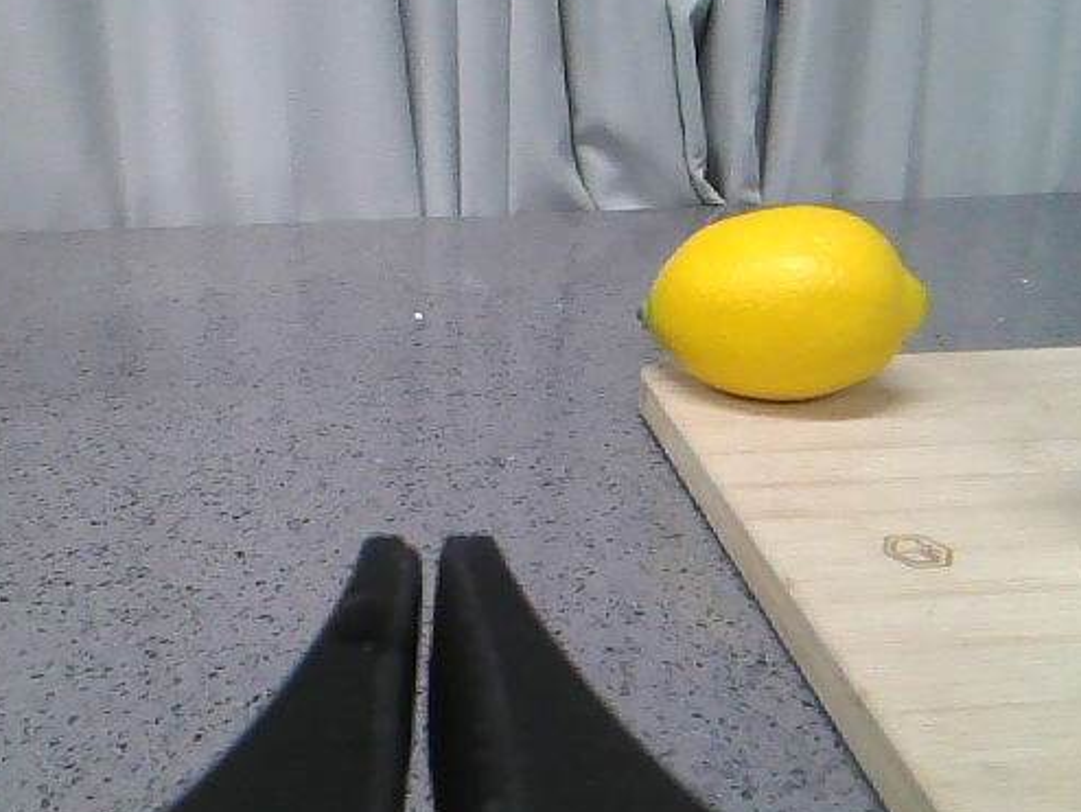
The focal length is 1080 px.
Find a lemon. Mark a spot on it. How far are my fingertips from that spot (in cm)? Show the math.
Where the fingertips would meet: pixel (426, 612), depth ≈ 11.6 cm
Lemon: pixel (791, 300), depth ≈ 34.5 cm
Forward = object depth − fingertip depth = 34.5 − 11.6 = 22.9 cm
Right of the fingertips ≈ 11.5 cm
Down from the fingertips ≈ -3.5 cm
Straight-line distance = √(forward² + right² + down²) = √(22.9² + 11.5² + (-3.5)²) = 25.9 cm
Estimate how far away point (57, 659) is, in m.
0.280
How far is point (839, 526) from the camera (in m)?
0.298
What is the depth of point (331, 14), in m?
0.675
